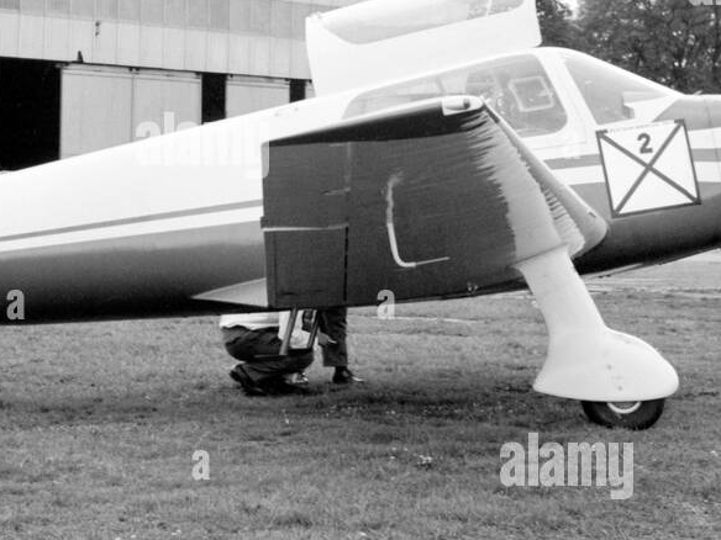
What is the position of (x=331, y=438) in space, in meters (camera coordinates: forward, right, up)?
(8.41, -0.18, -1.03)

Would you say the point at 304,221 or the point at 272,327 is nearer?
the point at 304,221

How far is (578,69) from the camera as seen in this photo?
9.32m

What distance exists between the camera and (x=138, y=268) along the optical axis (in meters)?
8.85

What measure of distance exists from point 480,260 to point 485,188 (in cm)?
77

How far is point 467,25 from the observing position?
30.4 ft

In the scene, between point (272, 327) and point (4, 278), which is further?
point (272, 327)

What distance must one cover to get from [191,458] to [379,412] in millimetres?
2008

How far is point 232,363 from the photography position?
38.6 feet

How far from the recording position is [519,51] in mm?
9234

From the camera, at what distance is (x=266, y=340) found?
1020 centimetres

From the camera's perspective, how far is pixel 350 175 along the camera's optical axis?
7712 millimetres

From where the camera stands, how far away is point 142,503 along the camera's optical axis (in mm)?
6532

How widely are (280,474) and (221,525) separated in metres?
1.14

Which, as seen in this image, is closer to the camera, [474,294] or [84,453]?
[84,453]

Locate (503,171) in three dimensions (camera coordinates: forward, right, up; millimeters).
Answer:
(7835, 803, 560)

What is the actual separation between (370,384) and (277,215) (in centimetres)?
303

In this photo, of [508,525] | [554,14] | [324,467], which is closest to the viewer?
[508,525]

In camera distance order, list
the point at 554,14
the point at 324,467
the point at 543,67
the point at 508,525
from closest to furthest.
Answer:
the point at 508,525 < the point at 324,467 < the point at 543,67 < the point at 554,14

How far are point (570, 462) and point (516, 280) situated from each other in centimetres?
177

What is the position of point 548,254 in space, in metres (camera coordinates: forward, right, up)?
(8.54, 1.15, 0.10)

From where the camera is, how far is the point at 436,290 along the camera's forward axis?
29.4ft

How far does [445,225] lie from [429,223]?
0.32 feet
